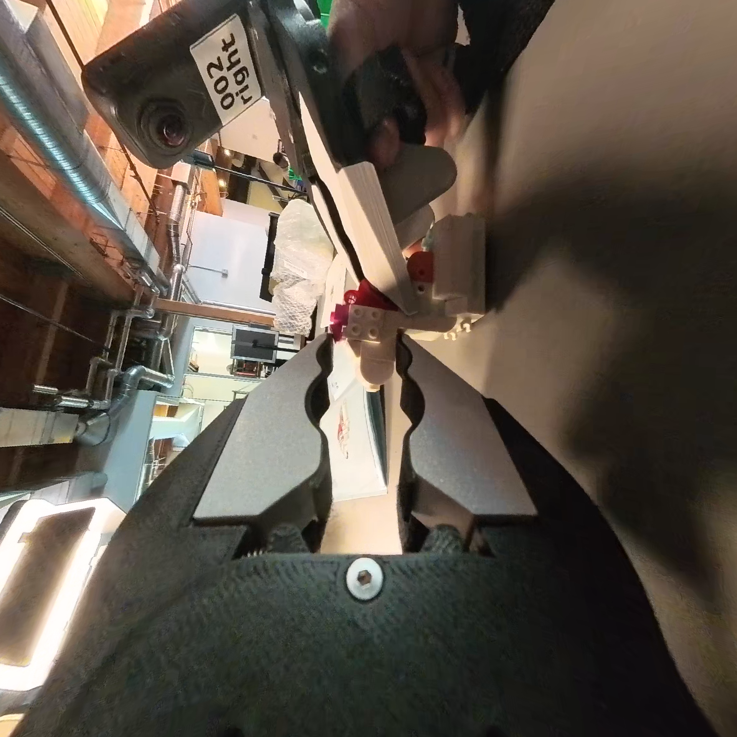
- camera range to point (x=59, y=156): 97.8 inches
- camera range to point (x=519, y=59): 5.9 inches
- camera range to point (x=660, y=56): 3.5 inches
- camera range to point (x=173, y=9): 5.6 inches
- camera range to point (x=608, y=319): 3.7 inches
